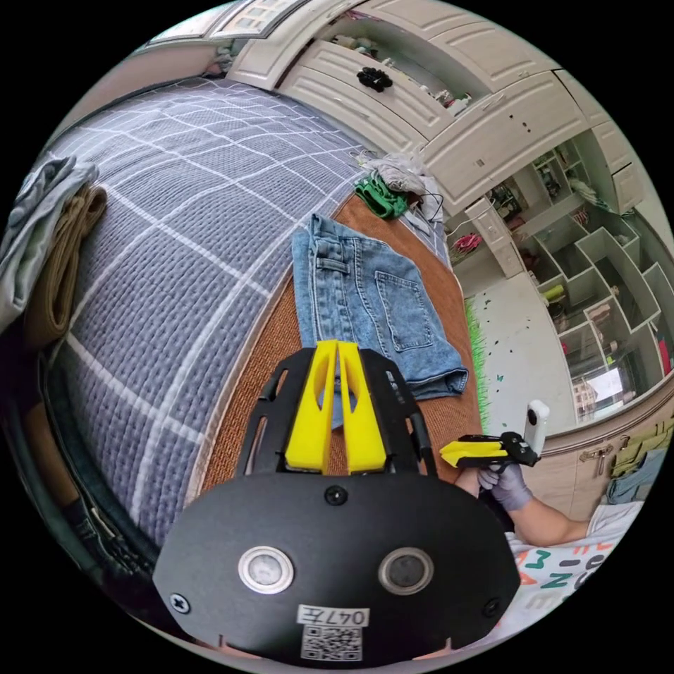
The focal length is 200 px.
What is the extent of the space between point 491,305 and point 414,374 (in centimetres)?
313.7

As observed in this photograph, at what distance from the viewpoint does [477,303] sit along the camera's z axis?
2.943 meters

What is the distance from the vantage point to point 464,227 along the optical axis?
6.797 feet

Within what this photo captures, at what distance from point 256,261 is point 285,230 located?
0.612ft

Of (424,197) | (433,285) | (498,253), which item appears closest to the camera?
(433,285)

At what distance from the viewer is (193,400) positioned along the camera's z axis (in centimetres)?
28.5

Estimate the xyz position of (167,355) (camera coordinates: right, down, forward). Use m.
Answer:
(-0.308, 0.032, 0.282)

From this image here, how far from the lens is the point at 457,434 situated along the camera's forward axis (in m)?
0.689

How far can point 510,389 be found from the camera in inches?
75.26

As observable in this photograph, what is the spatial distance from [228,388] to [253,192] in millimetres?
671

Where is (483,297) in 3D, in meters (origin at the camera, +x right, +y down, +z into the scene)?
(2.543, -0.696, 2.869)

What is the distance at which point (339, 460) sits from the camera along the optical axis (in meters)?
0.389

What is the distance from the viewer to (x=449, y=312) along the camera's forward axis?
3.553ft

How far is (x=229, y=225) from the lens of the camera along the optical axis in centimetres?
46.0

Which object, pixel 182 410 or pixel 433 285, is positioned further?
pixel 433 285

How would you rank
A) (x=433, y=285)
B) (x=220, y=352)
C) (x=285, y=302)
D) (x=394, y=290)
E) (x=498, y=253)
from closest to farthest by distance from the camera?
(x=220, y=352)
(x=285, y=302)
(x=394, y=290)
(x=433, y=285)
(x=498, y=253)

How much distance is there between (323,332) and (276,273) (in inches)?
7.83

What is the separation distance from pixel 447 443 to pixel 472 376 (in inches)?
18.85

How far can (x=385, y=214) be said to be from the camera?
0.996 metres

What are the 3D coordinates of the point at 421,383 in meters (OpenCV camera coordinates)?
(0.286, 0.156, 0.628)

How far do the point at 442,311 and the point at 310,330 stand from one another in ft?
2.815

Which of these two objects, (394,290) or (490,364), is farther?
(490,364)
